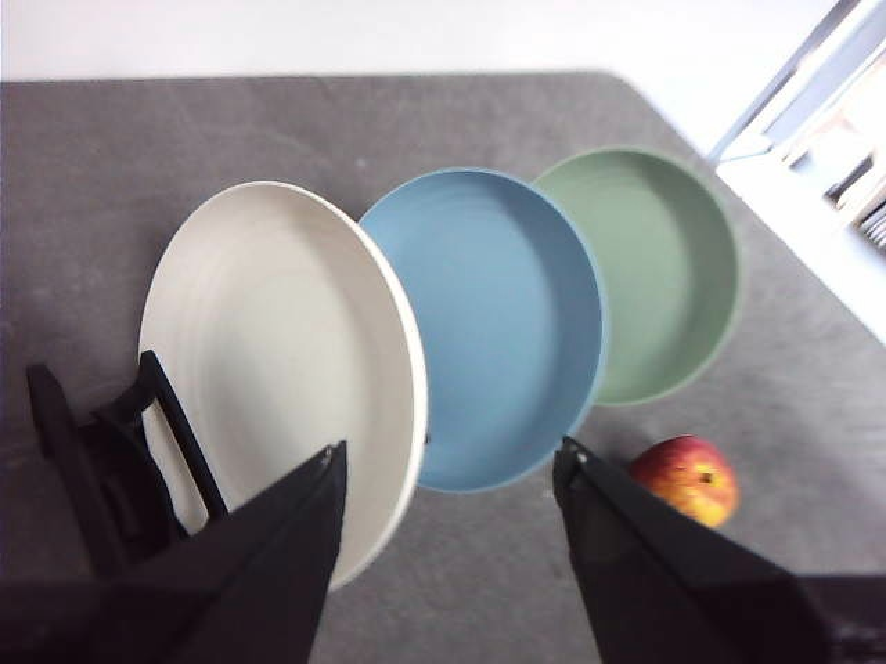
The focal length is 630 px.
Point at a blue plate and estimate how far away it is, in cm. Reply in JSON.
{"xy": [496, 273], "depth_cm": 39.8}
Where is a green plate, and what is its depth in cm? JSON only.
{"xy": [654, 227], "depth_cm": 47.4}
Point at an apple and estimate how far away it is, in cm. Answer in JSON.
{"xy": [684, 469], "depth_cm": 46.6}
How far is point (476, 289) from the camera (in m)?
0.404
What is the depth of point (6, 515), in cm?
33.3
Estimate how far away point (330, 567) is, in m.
0.082
